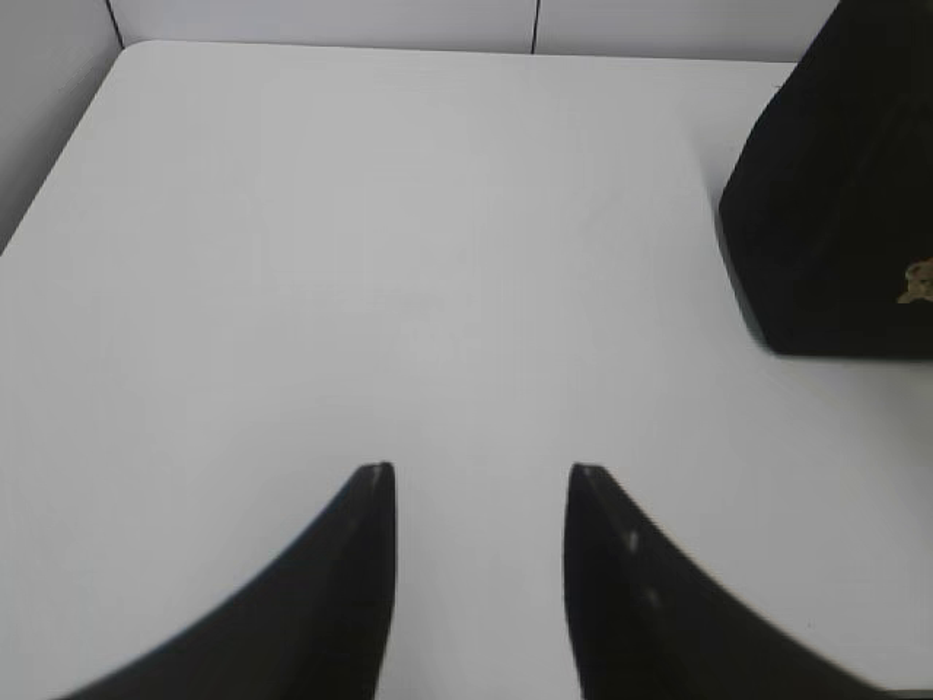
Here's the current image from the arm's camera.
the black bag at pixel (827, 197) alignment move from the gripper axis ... 177 mm to the right; 7 mm up
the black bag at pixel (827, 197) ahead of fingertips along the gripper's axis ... 266 mm
